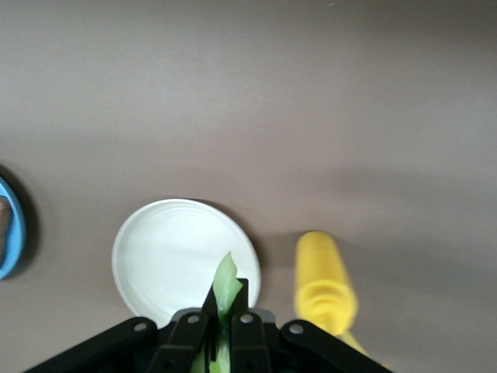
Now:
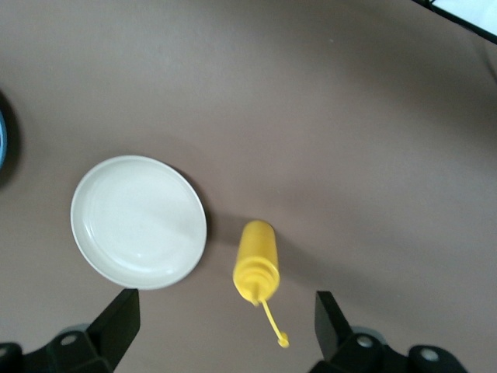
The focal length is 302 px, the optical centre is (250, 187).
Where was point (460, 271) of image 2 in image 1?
out of view
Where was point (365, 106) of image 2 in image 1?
[395, 62]
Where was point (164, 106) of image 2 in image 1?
[174, 139]
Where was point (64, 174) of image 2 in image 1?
[101, 238]
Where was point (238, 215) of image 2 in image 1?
[286, 231]
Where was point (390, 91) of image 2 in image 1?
[422, 34]
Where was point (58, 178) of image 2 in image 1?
[96, 244]
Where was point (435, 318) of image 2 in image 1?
out of view
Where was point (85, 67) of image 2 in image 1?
[89, 127]
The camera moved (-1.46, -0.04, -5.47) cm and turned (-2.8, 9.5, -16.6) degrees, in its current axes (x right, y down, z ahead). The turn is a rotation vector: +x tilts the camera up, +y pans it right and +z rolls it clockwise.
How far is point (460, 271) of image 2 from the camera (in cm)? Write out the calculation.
In image 1: out of view, so can't triangulate
Estimated depth ≈ 44.4 cm
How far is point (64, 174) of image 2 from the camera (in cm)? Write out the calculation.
In image 1: (101, 238)
Lens distortion: small
Corrected for the turn = (101, 238) rotated by (2.8, -9.5, 16.6) degrees = (26, 171)
Parallax in x = 26 − 64 = -38 px
Pixels from centre = 26 − 250 = -224 px
Depth = (focal length × move right − pixels from centre × move ahead) ÷ parallax = (302 × (-1.46) − (-224) × (-5.47)) ÷ (-38) = (-440.92 − 1225.28) ÷ (-38) = -1666.2 ÷ (-38) = 43.8 cm
